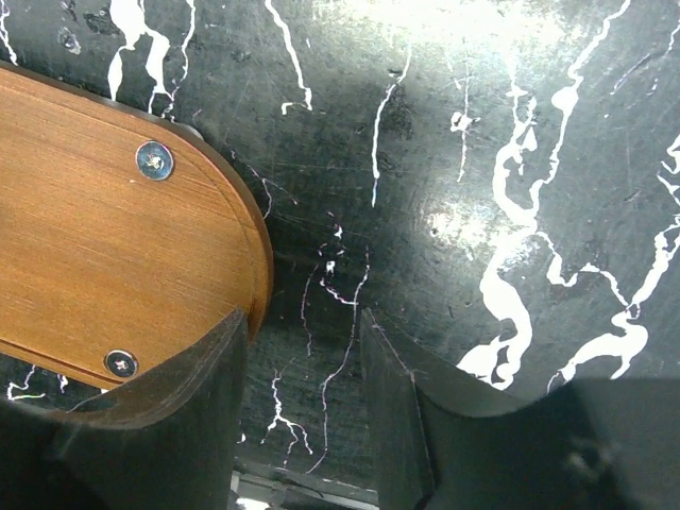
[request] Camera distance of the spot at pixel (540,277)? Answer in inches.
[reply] It's about 6.6in away.
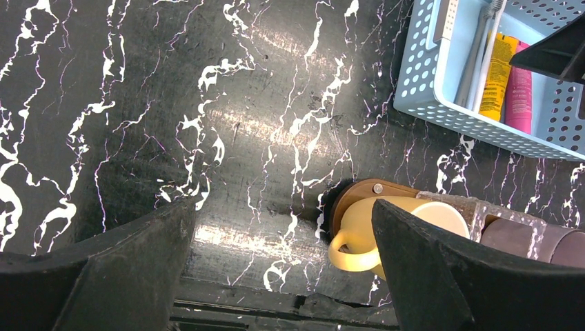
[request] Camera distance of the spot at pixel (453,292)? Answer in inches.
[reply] It's about 3.1in away.
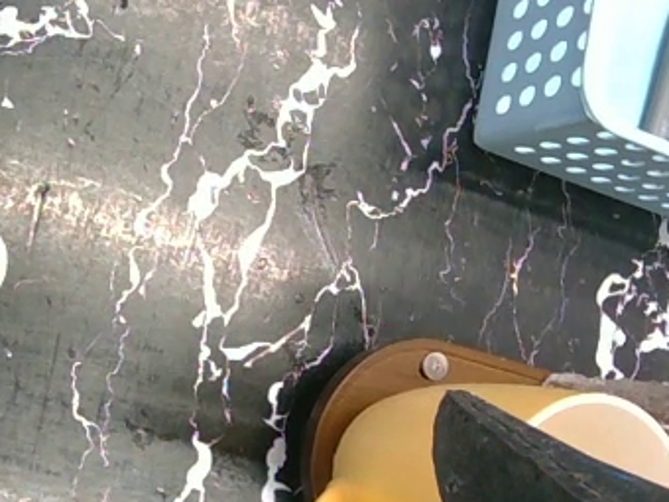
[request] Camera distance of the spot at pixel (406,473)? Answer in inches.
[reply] It's about 11.1in away.
